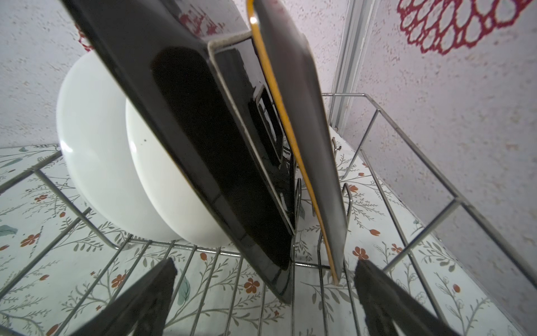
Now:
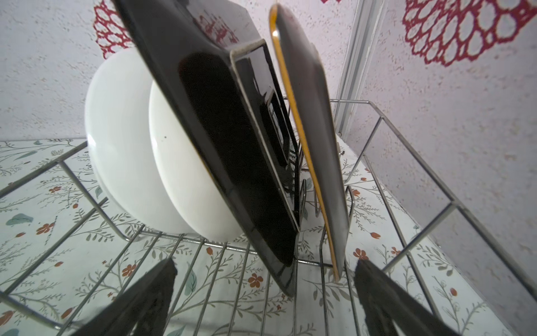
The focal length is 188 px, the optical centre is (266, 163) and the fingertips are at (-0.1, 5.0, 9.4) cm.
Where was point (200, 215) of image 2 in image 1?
[188, 221]
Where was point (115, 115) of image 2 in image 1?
[88, 118]
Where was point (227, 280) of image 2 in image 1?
[222, 286]
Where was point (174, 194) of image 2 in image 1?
[158, 201]
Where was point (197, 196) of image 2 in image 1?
[182, 202]
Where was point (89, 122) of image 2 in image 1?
[61, 127]
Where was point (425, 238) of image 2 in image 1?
[428, 236]
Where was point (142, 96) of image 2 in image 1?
[119, 97]
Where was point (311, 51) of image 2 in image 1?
[300, 41]
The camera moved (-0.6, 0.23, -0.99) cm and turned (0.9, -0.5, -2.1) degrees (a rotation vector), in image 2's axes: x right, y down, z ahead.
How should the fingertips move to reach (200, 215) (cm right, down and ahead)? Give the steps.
Match in image 1: (188, 221)
Lens distortion: small
With the camera's turn undone = (188, 221) rotated by (-0.9, 0.5, 2.1) degrees = (187, 221)
Shift in x = 187 − 200 = -13 px
Pixels from centre = 187 − 266 = -79 px
Depth = (focal length × move right − pixels from centre × move ahead) ÷ shift = (188 × (-0.6) − (-79) × (-0.99)) ÷ (-13) = (-112.8 − 78.21) ÷ (-13) = -191.01 ÷ (-13) = 14.7 cm
Right of the camera ≈ -5.2 cm
Down from the camera ≈ 3.8 cm
Offset = (right, down, depth) − fingertips = (-5.2, 3.8, 14.7) − (-0.1, 5.0, 9.4) = (-5.1, -1.2, 5.3) cm
Between the fingers? no
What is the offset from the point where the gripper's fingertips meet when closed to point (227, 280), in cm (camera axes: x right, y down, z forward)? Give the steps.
Match in image 1: (222, 286)
Lens distortion: small
With the camera's turn undone = (222, 286) rotated by (-0.9, 0.5, 2.1) degrees = (219, 288)
Shift in x = 219 − 227 = -8 px, too small to triangulate
Depth by eye ≈ 19.9 cm
Right of the camera ≈ -4.2 cm
Down from the camera ≈ 11.5 cm
Offset = (right, down, depth) − fingertips = (-4.2, 11.5, 19.9) − (-0.1, 5.0, 9.4) = (-4.1, 6.5, 10.5) cm
Between the fingers? no
